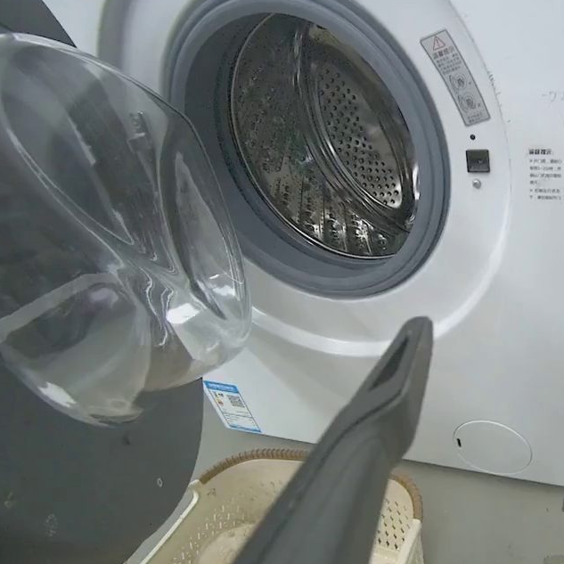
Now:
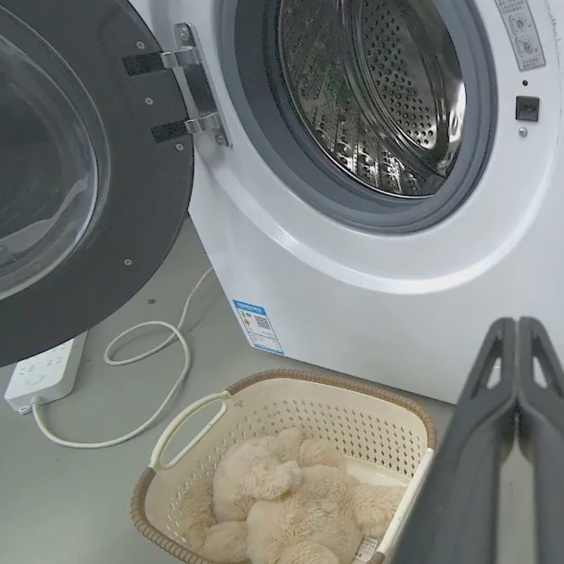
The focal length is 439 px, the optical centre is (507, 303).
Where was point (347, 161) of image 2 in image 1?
[313, 228]
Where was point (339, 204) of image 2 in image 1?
[304, 272]
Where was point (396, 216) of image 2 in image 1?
[364, 278]
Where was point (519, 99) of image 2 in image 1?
[469, 152]
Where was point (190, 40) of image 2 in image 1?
[142, 127]
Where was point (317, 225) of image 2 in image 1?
[284, 296]
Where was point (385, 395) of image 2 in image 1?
hidden
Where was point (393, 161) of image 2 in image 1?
[361, 223]
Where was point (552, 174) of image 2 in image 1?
[510, 220]
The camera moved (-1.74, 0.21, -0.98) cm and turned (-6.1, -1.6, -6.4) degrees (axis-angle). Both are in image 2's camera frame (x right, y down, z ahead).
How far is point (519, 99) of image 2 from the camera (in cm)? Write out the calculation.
Same point in image 1: (469, 152)
Lens distortion: small
Without the rotation = (469, 152) rotated by (6.1, 1.6, 6.4) degrees = (500, 95)
Shift in x = 500 - 519 = -19 px
Pixels from centre = 500 - 507 = -7 px
Depth = (focal length * move right - pixels from centre * move ahead) / shift = (439 * (-1.74) - (-7) * (-0.98)) / (-19) = (-763.86 - 6.86) / (-19) = -770.72 / (-19) = 40.6 cm
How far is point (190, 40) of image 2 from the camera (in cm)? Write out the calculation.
Same point in image 1: (142, 127)
Lens distortion: too large to triangulate
Depth by eye ≈ 48.5 cm
